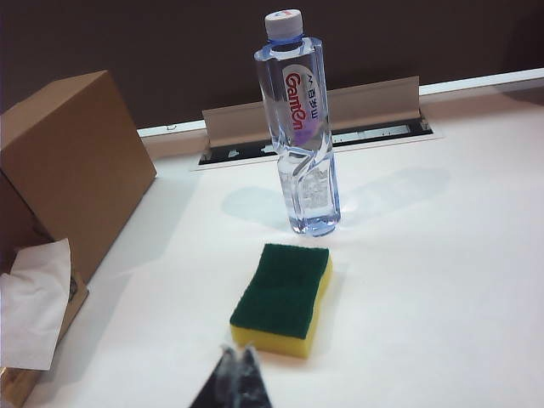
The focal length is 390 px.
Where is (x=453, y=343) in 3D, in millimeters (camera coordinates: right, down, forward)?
(143, 114, 314)

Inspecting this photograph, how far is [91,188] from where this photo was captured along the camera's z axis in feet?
1.548

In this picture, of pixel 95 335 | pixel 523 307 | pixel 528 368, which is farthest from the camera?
pixel 95 335

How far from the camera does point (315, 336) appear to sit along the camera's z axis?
0.343 m

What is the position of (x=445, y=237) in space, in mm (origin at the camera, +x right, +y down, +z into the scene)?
(178, 37, 409)

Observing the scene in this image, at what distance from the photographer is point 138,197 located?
22.66 inches

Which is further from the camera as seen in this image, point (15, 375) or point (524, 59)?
point (524, 59)

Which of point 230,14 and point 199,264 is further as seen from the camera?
point 230,14

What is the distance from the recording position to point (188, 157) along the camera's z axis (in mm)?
671

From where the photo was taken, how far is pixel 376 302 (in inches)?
14.17

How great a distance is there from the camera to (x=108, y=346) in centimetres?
37.6

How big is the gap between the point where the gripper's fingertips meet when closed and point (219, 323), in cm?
29.2

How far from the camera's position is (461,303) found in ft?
1.124

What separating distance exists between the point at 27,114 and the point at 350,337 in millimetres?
419

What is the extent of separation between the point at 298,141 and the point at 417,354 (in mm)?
212

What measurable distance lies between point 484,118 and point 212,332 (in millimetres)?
504

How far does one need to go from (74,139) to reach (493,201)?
48.5cm

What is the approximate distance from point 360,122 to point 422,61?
138 millimetres

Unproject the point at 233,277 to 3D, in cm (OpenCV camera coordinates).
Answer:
(-4.7, 8.1, 42.0)

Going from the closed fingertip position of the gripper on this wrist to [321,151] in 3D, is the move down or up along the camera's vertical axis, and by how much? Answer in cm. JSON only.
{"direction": "up", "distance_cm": 8.8}

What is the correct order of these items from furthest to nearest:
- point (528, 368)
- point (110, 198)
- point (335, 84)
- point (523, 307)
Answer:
point (335, 84) → point (110, 198) → point (523, 307) → point (528, 368)

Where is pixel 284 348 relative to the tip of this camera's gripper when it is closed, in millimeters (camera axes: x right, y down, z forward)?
(15, 87, 233)

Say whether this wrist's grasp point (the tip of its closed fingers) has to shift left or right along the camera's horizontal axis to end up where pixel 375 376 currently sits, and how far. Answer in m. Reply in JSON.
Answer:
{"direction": "right", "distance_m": 0.086}

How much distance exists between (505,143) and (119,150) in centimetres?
52.7

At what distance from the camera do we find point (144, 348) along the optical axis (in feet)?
1.205

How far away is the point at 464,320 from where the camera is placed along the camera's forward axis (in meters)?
0.329

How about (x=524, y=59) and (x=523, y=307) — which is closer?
(x=523, y=307)
